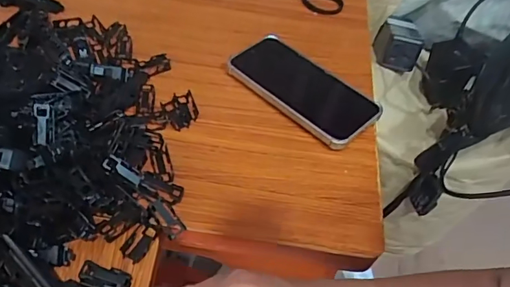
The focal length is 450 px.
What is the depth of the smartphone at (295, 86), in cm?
49.6
